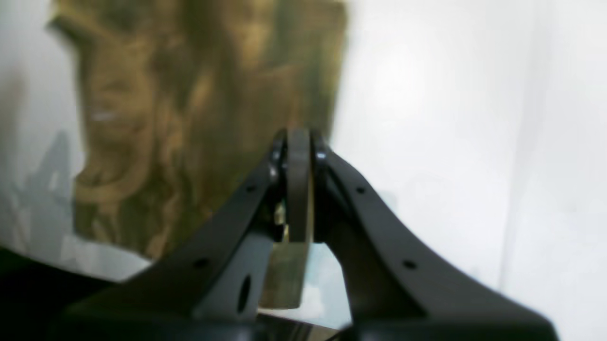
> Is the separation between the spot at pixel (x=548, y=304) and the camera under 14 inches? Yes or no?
yes
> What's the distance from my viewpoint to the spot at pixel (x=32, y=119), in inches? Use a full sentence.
The spot at pixel (x=32, y=119) is at a depth of 11.8 inches.
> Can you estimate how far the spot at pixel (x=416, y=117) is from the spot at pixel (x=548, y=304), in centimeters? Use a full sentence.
The spot at pixel (x=416, y=117) lies at a distance from the spot at pixel (x=548, y=304) of about 15.9 centimeters.
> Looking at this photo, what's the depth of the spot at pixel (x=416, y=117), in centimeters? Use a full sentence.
The camera sees the spot at pixel (x=416, y=117) at a depth of 18.4 centimeters.
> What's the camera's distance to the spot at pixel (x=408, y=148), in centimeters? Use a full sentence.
The distance from the camera to the spot at pixel (x=408, y=148) is 18.9 centimeters.
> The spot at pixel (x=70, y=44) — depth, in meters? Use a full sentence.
The camera is separated from the spot at pixel (x=70, y=44) by 0.264 meters.
